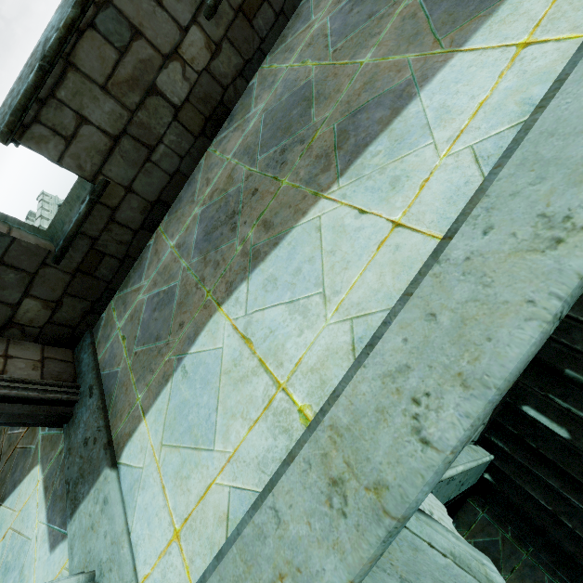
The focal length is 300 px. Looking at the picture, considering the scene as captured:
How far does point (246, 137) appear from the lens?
3.28 m

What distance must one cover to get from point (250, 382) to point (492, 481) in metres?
5.01

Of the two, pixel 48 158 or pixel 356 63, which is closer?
pixel 356 63

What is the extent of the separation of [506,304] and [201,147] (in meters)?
3.82

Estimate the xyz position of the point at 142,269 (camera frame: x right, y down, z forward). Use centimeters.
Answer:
(-188, -28, 376)

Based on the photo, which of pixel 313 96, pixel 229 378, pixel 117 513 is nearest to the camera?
pixel 229 378

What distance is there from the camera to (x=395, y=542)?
51.3 inches

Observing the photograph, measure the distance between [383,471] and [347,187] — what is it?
5.48 ft

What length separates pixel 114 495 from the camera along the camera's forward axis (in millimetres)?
2351

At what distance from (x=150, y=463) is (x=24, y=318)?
2.66 meters

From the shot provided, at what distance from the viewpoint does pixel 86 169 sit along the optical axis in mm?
3259

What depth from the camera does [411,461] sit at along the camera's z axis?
1169 millimetres

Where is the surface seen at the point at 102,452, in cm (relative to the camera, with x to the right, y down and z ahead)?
(-169, 144, 267)

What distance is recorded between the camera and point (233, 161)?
3277 mm

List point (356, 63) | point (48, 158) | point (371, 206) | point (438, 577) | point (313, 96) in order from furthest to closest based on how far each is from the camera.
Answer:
point (48, 158)
point (313, 96)
point (356, 63)
point (371, 206)
point (438, 577)

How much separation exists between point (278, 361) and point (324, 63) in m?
2.82

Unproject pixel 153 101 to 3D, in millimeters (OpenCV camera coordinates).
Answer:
(-1538, -2121, 3322)

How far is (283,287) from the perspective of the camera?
2084mm

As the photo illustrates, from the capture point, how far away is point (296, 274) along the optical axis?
2.05 meters

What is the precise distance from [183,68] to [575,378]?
5831mm

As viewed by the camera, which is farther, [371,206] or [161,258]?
[161,258]

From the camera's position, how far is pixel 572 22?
149 cm

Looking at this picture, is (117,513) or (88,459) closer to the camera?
(117,513)
